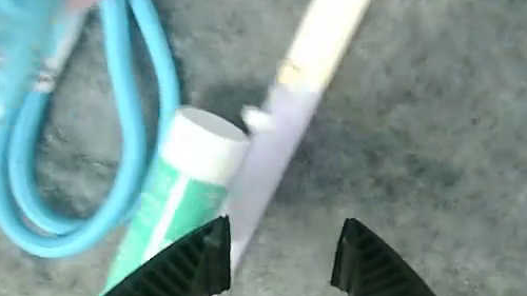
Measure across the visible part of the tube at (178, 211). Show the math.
Physical span ≈ 1.9 cm
Opposite edges: (141, 196), (204, 223)
Span in the image = √((204 - 141)² + (223 - 196)²) = 69 px
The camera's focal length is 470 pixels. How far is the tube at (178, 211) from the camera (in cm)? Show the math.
Distance = focal length · physical span / span in the image = 470 · 1.9 / 69 = 12.9 cm
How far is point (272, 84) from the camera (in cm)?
13.0
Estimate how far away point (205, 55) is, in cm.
12.9
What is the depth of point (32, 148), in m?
0.137
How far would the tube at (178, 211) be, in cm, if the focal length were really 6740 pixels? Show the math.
Distance = focal length · physical span / span in the image = 6740 · 1.9 / 69 = 185.6 cm
